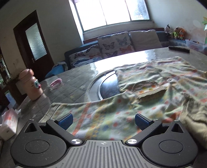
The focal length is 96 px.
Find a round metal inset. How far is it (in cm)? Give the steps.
Position in the image: (103, 86)
Endpoints: (99, 90), (118, 82)
Size in pixels = √((118 - 99)² + (90 - 82)²) = 21 px
Actual size ≈ 6.3 cm
Depth = focal length × actual size / size in pixels = 96 × 6.3 / 21 = 28.8 cm
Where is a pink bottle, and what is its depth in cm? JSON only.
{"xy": [32, 85], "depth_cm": 35.2}
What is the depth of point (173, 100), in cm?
17.3
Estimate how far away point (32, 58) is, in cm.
197.3
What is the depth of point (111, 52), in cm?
161.8
